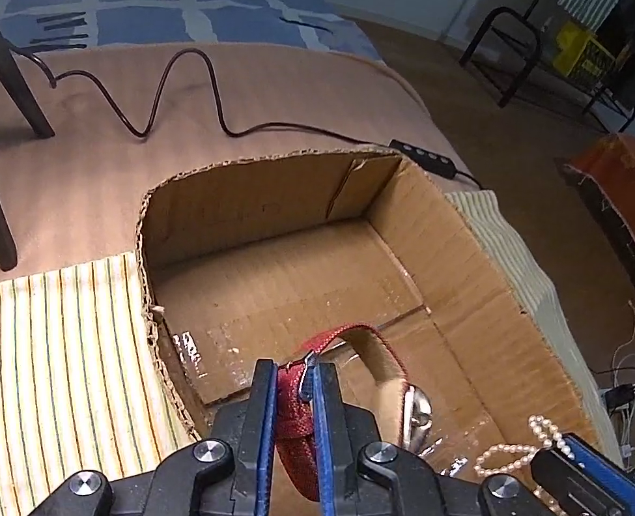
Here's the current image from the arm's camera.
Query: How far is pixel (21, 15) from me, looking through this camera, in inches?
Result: The camera is 14 in from pixel (21, 15).
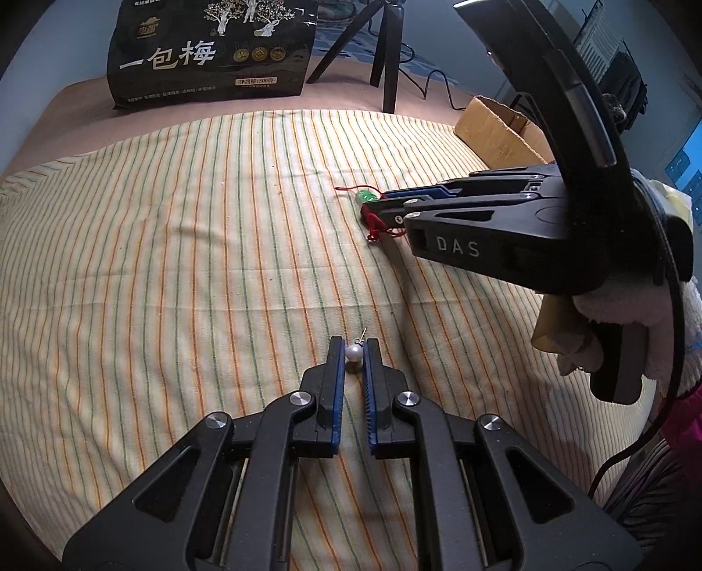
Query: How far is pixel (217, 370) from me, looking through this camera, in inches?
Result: The camera is 4 in from pixel (217, 370).
